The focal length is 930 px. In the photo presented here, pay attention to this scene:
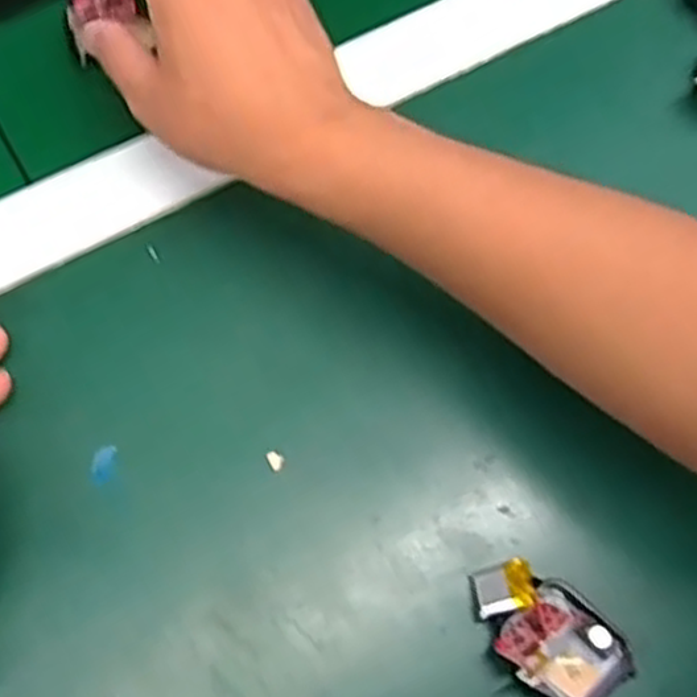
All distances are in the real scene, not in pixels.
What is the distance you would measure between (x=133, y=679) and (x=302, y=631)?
6.7 cm

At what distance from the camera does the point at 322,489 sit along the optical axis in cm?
38.2

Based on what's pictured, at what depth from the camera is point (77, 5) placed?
0.447 meters

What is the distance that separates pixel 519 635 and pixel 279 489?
0.349ft

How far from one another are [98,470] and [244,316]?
92 mm

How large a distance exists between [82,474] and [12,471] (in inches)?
1.14

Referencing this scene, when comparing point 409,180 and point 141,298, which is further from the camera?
point 141,298

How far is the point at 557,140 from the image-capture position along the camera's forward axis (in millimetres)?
504

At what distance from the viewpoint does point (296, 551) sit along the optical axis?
37.0 cm

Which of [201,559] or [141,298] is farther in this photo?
[141,298]

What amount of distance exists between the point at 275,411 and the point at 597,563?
0.466 feet

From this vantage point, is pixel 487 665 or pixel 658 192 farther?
pixel 658 192

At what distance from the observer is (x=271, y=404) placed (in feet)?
1.286

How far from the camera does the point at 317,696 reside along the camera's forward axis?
1.150 feet

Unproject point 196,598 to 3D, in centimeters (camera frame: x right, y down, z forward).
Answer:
(-6.0, 9.8, 35.9)

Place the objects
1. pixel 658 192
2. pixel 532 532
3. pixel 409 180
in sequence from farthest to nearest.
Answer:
pixel 658 192
pixel 532 532
pixel 409 180

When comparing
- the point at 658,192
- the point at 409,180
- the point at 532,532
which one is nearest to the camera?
the point at 409,180

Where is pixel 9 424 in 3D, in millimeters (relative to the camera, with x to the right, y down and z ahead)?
(-141, 32, 375)

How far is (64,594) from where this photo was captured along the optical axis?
35.4 centimetres

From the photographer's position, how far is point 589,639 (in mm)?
365

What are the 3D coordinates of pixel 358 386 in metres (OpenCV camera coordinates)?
(0.003, 0.016, 0.400)

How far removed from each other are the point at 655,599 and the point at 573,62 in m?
0.279

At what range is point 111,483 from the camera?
1.215 feet
